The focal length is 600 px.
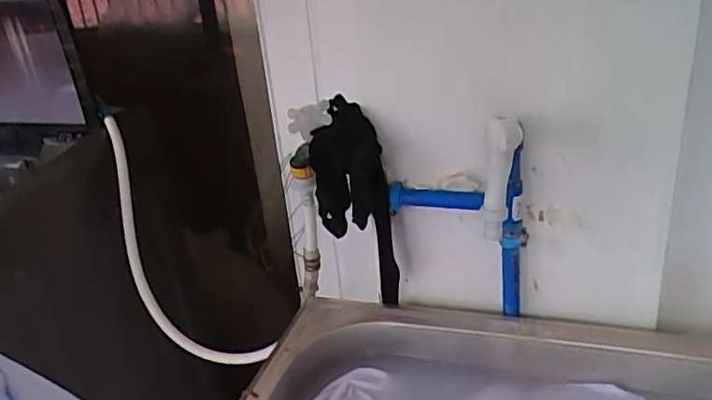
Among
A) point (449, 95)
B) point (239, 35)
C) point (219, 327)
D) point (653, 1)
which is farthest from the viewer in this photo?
point (239, 35)

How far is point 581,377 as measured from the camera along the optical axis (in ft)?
2.196

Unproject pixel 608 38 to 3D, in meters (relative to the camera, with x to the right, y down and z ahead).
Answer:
(0.258, -0.164, 0.608)

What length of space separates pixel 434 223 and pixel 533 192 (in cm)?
12.0

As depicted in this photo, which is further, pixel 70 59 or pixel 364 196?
pixel 70 59

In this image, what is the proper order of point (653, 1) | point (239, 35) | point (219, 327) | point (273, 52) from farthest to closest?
1. point (239, 35)
2. point (219, 327)
3. point (273, 52)
4. point (653, 1)

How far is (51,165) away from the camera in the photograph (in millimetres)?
984

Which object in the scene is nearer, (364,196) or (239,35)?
(364,196)

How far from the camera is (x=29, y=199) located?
1.012m

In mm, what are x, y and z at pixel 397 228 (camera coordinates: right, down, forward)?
(50, 34, 711)

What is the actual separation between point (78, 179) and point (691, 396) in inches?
35.30

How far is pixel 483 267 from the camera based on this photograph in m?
0.720

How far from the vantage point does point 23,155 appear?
100.2cm

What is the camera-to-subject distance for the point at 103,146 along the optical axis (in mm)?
926

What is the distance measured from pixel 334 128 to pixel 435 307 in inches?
10.07

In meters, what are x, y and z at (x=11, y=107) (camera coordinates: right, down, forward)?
(-0.585, -0.156, 1.013)

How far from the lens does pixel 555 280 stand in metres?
0.698

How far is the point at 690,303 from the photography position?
0.720 m

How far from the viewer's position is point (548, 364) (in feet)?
2.237

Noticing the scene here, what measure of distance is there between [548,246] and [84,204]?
719 mm

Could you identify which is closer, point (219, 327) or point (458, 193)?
point (458, 193)

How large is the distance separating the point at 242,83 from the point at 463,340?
1.150 metres

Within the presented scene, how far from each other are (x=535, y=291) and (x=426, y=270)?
0.448ft
